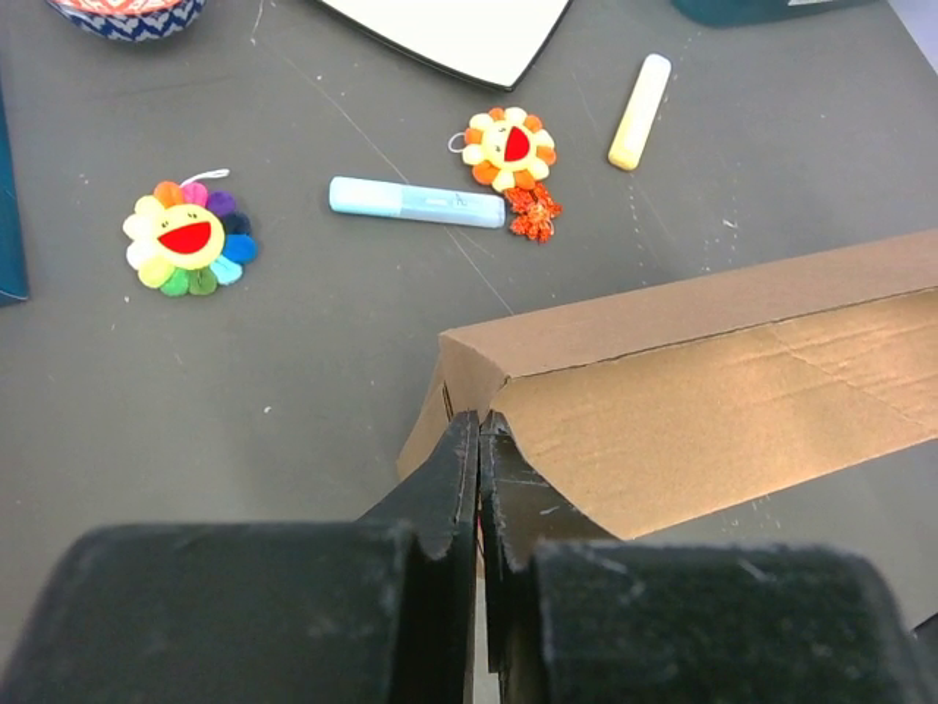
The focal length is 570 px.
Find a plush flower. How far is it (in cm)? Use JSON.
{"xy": [194, 245], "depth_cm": 33.9}
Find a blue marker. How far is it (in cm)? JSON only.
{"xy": [356, 197], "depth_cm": 37.1}
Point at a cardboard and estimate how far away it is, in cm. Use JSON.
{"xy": [669, 404], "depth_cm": 19.0}
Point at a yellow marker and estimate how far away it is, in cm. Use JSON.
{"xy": [636, 123], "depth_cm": 44.7}
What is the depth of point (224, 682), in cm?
2.9
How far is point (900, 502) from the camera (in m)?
0.41
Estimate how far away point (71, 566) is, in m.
0.03
